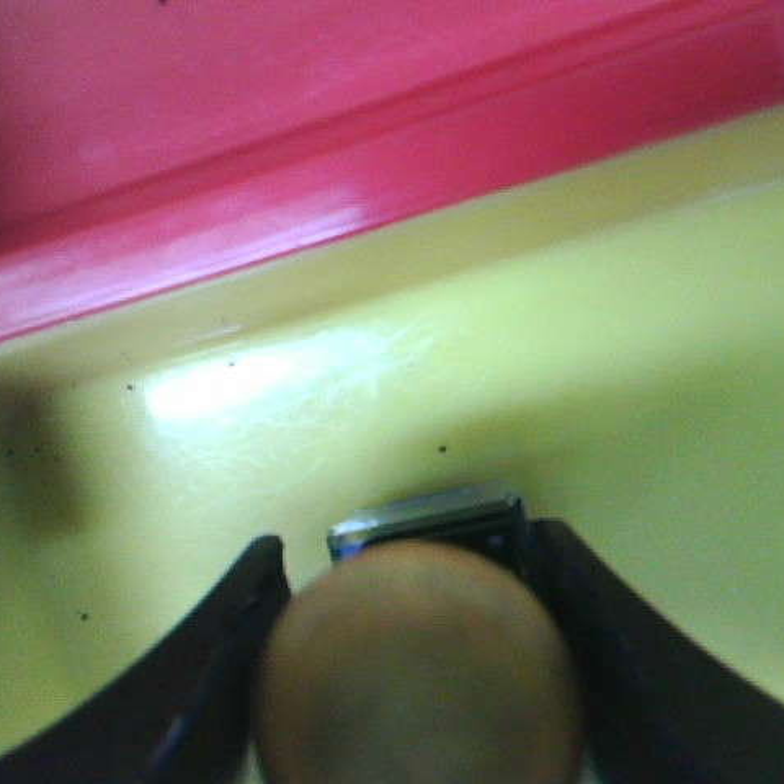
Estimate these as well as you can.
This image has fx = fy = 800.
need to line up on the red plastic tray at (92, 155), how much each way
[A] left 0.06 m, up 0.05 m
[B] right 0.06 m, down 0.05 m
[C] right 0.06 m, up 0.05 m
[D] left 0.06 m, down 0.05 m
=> A
